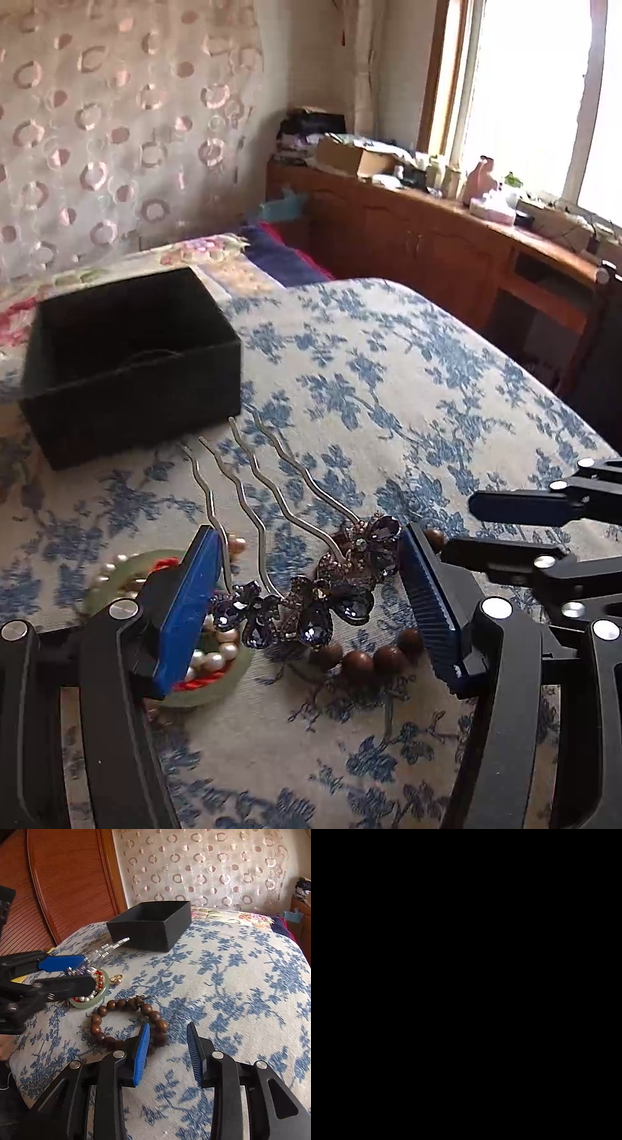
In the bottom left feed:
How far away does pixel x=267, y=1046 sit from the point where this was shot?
10.4 cm
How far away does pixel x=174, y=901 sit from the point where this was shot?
28.3 cm
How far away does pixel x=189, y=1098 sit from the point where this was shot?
9.3 cm
